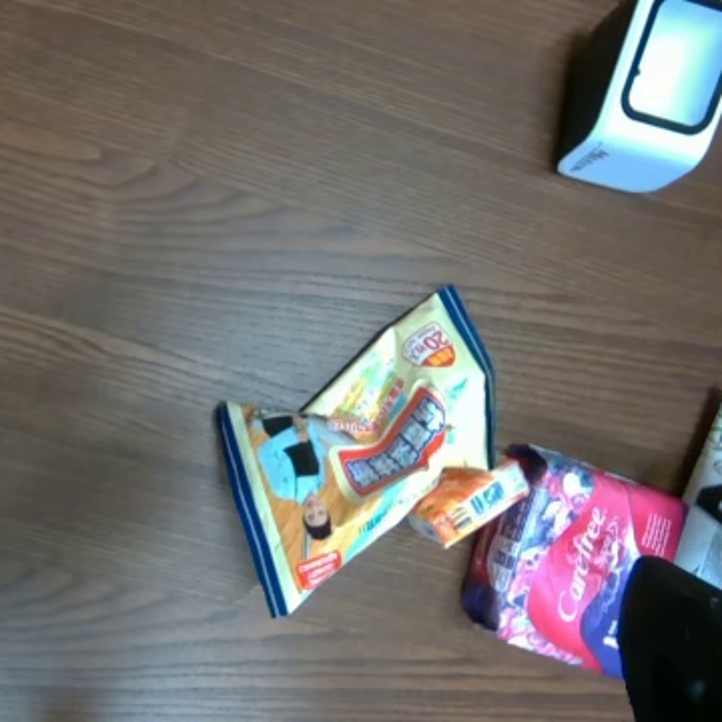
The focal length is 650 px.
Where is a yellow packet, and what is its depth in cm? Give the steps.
Location: (333, 464)
Edges: (241, 516), (491, 384)
Size in the image = √((491 − 241)² + (516 − 384)²) = 283 px
Physical size ≈ 19.4 cm
Distance from the camera = focal length × physical size / size in the image = 650 × 19.4 / 283 = 44.6 cm
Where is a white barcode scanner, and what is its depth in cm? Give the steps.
Location: (658, 59)
Edges: (573, 60), (720, 109)
Size in the image = √((720 − 573)² + (109 − 60)²) = 155 px
Physical size ≈ 11.1 cm
Distance from the camera = focal length × physical size / size in the image = 650 × 11.1 / 155 = 46.5 cm
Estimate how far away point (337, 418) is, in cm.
45.5
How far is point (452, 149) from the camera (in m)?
0.49
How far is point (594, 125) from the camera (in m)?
0.45
